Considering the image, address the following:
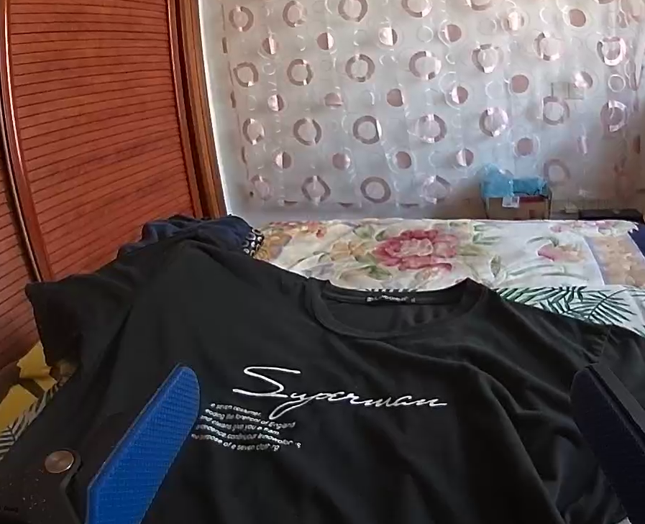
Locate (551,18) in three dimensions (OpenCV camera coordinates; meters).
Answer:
(0.993, -1.099, 1.642)

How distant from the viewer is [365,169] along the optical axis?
7.416 feet

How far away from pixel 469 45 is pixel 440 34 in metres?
0.14

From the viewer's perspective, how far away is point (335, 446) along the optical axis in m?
0.34

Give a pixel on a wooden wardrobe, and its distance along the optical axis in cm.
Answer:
(29, 95), 85.6 cm

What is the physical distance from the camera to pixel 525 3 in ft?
5.44

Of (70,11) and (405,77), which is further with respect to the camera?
(405,77)

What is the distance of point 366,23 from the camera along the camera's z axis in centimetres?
195.8

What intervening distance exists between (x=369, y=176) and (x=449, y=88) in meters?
0.60

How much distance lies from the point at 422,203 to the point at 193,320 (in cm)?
185.6

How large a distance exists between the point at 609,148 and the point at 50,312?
216.2 centimetres

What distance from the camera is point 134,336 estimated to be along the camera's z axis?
464 mm

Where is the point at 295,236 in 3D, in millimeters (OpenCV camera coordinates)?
(-91, -85, 1559)

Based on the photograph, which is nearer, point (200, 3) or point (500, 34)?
point (500, 34)

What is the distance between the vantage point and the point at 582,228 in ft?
4.25

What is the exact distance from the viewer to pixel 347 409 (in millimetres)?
375

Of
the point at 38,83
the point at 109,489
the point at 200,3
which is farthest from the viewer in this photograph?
the point at 200,3

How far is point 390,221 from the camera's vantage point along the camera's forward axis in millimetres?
1625
